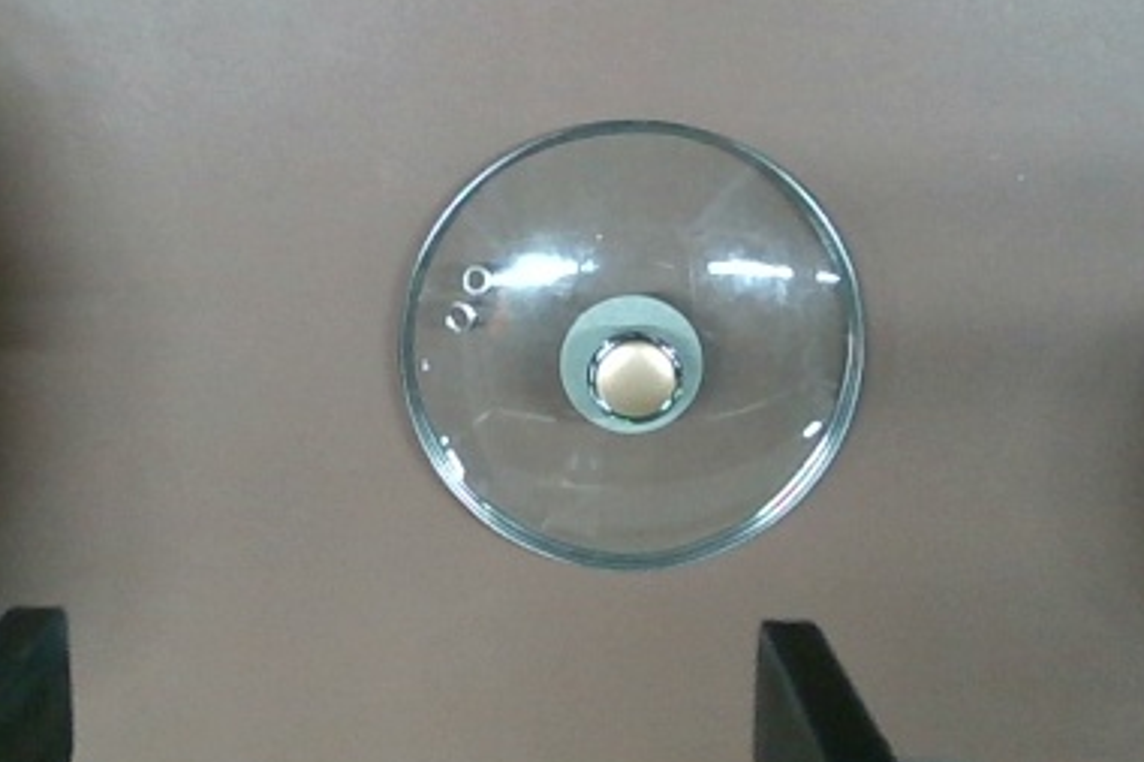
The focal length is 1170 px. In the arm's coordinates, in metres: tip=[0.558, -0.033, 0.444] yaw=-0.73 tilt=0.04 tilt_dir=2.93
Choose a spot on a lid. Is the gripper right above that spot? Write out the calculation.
Lid: pixel (630, 347)
Spot straight below the gripper: (500, 268)
Gap right in the image: about 0.063 m
Gap up in the image: about -0.033 m
Image right, in the arm's axes = (cos(yaw), sin(yaw)) = (cos(-0.73), sin(-0.73)) = (0.745, -0.667)
Image up, in the arm's axes = (-sin(yaw), cos(yaw)) = (0.667, 0.745)
Move = gap right * image right + gap up * image up = 0.063 * (0.745, -0.667) + (-0.033) * (0.667, 0.745) = (0.025, -0.067) m
Goal = tip + move = (0.558, -0.033) + (0.025, -0.067) = (0.583, -0.100) m
Distance to move = sqrt(0.025^2 + (-0.067)^2) = 0.072 m
Lined up (within 0.02 m)? 0.072 >= 0.02, so no
